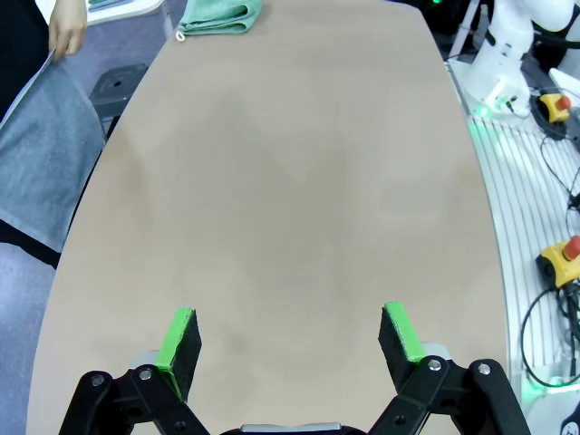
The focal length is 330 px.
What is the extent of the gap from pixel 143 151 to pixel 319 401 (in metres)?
0.42

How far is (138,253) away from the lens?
15.12 inches

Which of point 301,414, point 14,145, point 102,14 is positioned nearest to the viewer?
point 301,414

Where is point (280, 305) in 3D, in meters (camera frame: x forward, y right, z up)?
(0.357, -0.009, -0.091)

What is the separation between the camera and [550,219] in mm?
572

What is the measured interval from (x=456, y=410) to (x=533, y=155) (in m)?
0.83

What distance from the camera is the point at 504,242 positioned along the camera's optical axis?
54.5 cm

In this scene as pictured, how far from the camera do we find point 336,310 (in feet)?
1.16

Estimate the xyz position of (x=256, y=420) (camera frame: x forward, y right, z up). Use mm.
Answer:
(299, -34, -205)

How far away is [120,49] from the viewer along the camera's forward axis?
2025 mm

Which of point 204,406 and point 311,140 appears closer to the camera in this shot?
point 204,406

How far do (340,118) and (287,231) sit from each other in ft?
0.69

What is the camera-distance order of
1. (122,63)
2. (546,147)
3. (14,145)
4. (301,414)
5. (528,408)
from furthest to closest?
(122,63)
(546,147)
(528,408)
(14,145)
(301,414)

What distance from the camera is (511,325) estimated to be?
471mm

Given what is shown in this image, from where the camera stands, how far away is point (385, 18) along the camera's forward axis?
0.66 meters

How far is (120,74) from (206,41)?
3.201 feet

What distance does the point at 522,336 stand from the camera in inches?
17.92

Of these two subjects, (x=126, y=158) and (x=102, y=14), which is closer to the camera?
(x=126, y=158)

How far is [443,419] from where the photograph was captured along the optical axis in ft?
0.96

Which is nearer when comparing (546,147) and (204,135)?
(204,135)

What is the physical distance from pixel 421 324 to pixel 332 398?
13.1 centimetres

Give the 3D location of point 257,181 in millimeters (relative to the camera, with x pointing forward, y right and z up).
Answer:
(433, -41, 55)

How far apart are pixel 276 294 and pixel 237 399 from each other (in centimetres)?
12.4
